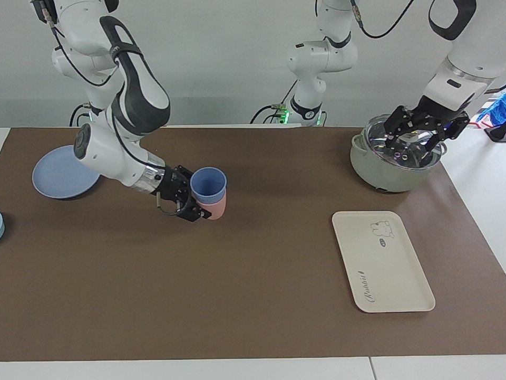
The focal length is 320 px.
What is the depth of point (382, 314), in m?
0.846
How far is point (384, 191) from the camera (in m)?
1.070
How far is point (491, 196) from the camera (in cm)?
109.3
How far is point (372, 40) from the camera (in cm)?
166.3
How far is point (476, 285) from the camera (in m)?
0.906
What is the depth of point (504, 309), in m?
0.872
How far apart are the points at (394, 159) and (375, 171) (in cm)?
6.6
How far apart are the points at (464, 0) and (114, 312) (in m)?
0.963
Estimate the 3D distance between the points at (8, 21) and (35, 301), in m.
1.332
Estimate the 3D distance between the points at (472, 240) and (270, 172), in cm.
64.5
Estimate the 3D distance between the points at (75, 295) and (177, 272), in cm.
27.8
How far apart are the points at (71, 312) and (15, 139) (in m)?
0.713
